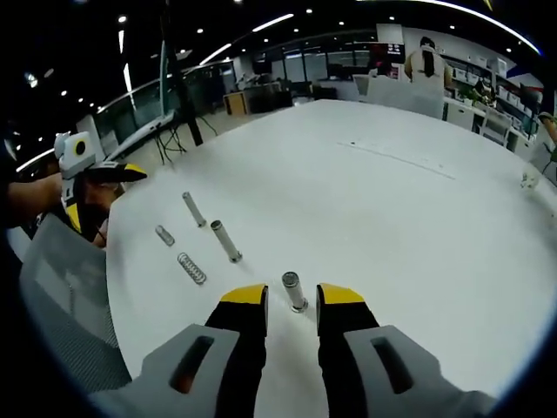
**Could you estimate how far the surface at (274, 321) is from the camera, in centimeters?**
14.4 cm

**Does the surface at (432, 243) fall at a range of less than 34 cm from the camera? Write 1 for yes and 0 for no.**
1

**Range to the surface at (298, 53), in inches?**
163.1 in

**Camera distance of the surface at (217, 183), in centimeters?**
35.8 cm

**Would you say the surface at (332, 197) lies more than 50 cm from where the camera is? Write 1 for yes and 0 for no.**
0

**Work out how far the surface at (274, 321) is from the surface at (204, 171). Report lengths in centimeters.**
38.4 cm

